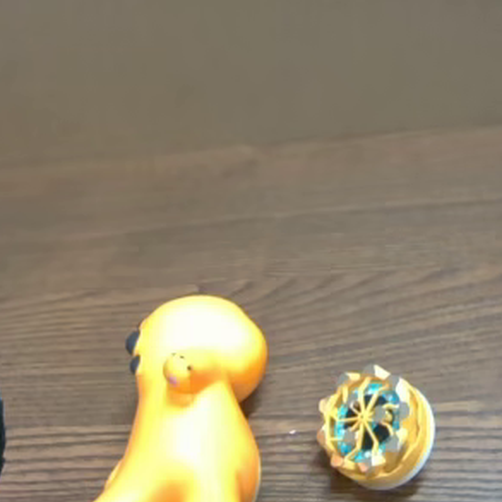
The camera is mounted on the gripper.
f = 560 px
How wide is the small round gold toy at pixel (376, 434) from the gripper's point of view? Answer in mm. No need to be exact. Leave out the unit.
Answer: 51
Need the farther of the small round gold toy at pixel (376, 434) and the orange dinosaur toy at pixel (185, 475) from the camera.
Answer: small round gold toy
